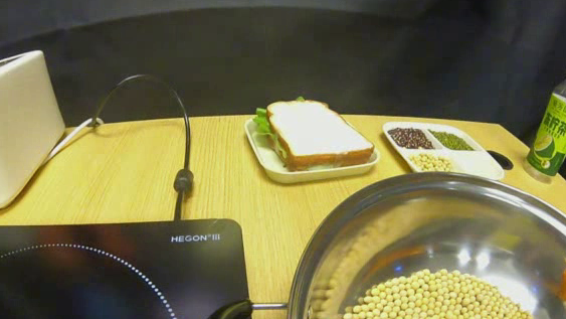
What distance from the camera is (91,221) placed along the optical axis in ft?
0.848

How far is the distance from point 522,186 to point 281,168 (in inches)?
13.16

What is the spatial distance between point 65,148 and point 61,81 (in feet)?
0.609

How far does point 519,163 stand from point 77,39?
2.495ft

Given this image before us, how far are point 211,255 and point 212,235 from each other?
0.020 meters

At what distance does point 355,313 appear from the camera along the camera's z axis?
7.20 inches

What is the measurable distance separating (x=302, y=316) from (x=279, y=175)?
0.680 feet

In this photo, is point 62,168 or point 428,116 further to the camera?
point 428,116

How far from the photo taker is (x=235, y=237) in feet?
0.722

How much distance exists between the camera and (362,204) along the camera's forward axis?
197mm

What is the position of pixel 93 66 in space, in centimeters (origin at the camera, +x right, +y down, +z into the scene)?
(-32.5, -19.8, 47.7)

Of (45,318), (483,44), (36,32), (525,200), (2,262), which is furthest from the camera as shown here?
(483,44)

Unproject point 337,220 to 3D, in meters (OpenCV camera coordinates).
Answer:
(0.032, 0.040, 0.182)

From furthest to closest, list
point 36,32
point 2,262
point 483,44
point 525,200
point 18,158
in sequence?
1. point 483,44
2. point 36,32
3. point 18,158
4. point 525,200
5. point 2,262

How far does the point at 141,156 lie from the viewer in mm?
373

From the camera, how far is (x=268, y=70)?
1.862ft

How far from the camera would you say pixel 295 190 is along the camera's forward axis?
32.7 centimetres

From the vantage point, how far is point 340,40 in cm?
56.0

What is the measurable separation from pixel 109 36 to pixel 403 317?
0.593 meters

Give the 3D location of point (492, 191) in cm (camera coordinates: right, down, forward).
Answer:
(16.9, 2.3, 21.9)

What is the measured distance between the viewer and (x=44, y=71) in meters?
0.350

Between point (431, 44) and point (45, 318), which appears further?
point (431, 44)

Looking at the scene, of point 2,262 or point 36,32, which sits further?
point 36,32
